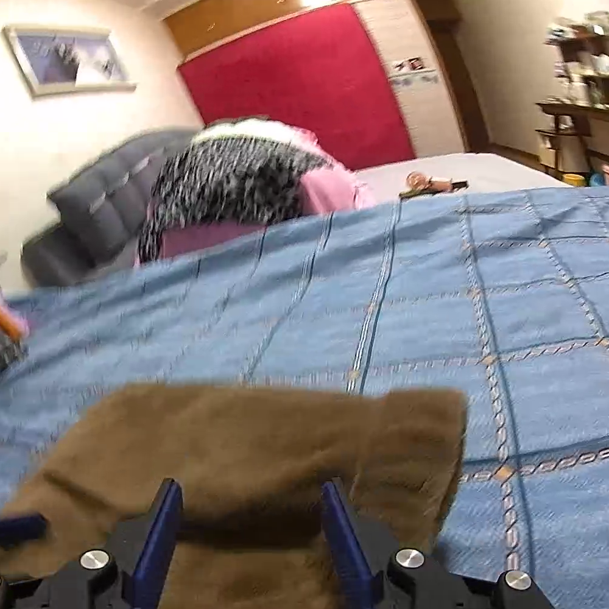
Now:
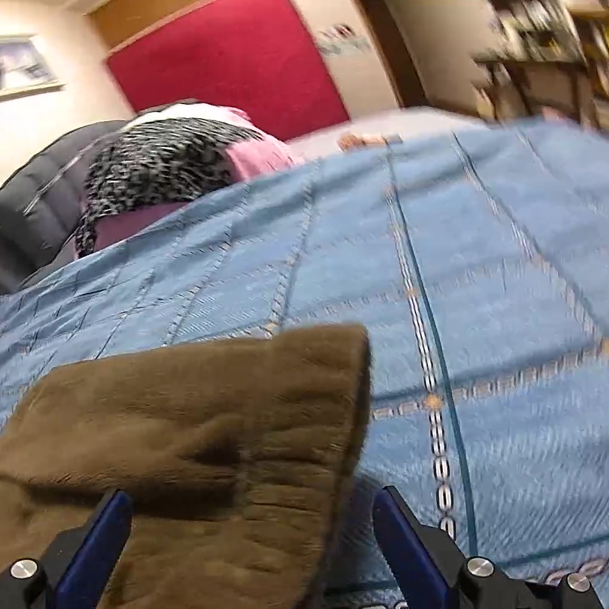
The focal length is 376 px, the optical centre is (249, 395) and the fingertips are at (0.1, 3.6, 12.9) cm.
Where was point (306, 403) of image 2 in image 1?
[408, 463]
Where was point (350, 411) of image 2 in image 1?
[447, 477]
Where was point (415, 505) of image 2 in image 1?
[487, 567]
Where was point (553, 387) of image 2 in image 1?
[607, 470]
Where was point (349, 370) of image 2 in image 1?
[449, 438]
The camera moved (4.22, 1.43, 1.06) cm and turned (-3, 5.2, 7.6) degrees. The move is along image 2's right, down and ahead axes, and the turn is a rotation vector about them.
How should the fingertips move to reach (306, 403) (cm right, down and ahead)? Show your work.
In image 1: (408, 463)
Lens distortion: too large to triangulate
Depth by eye ≈ 14.6 cm
Right of the camera = (x − centre x) × depth ÷ focal length = (306 − 249) × 14.6 ÷ 376 = 2.2 cm
Down from the camera = (y − centre y) × depth ÷ focal length = (403 − 395) × 14.6 ÷ 376 = 0.3 cm
From the fingertips = (right, down, depth) − fingertips = (2.2, 0.3, 14.6) − (0.1, 3.6, 12.9) = (2.1, -3.3, 1.7) cm
Between the fingers? no
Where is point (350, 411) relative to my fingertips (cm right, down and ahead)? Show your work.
In image 1: (447, 477)
Lens distortion: too large to triangulate
Depth by eye ≈ 14.0 cm
Right of the camera = (x − centre x) × depth ÷ focal length = (350 − 249) × 14.0 ÷ 376 = 3.8 cm
Down from the camera = (y − centre y) × depth ÷ focal length = (411 − 395) × 14.0 ÷ 376 = 0.6 cm
From the fingertips = (right, down, depth) − fingertips = (3.8, 0.6, 14.0) − (0.1, 3.6, 12.9) = (3.7, -3.0, 1.1) cm
Between the fingers? no
